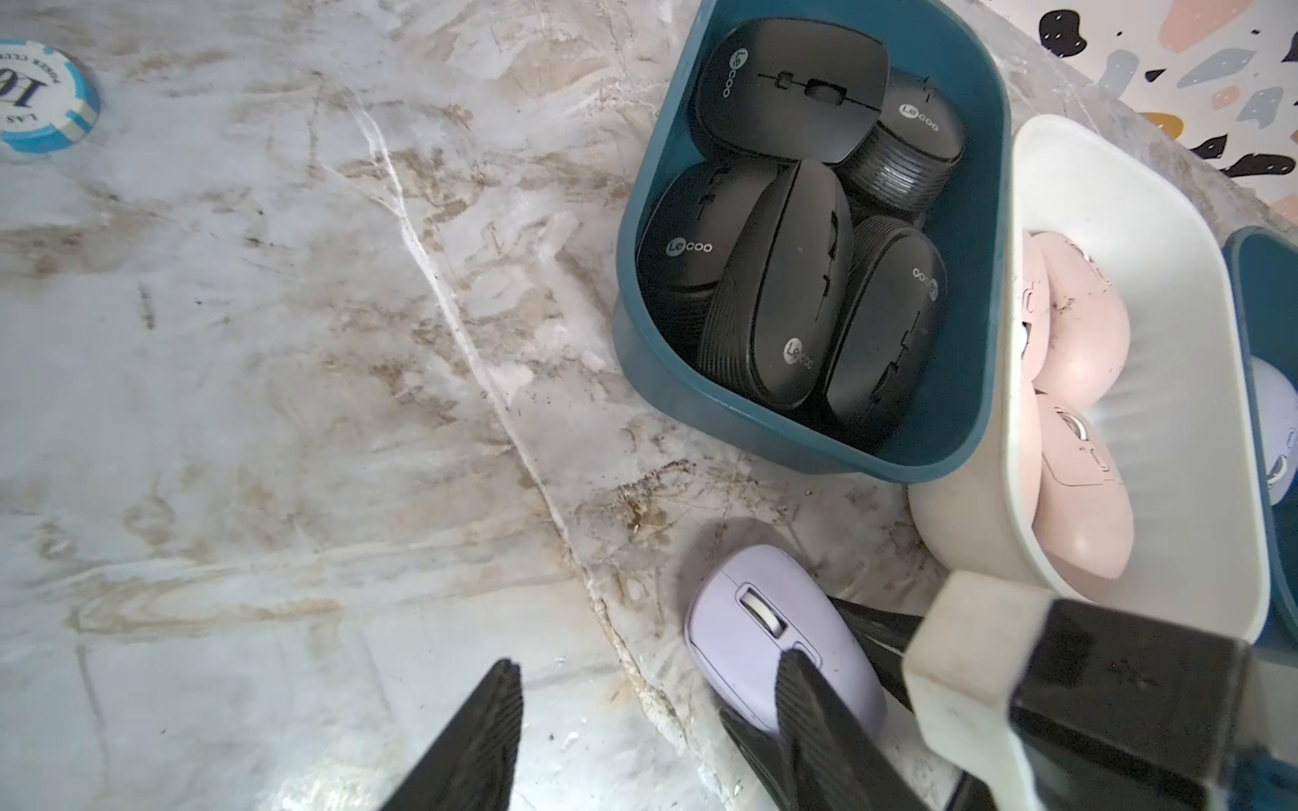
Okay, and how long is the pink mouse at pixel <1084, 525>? 7.6 cm
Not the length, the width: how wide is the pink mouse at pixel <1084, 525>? 4.4 cm
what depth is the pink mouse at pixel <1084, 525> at 23.3 cm
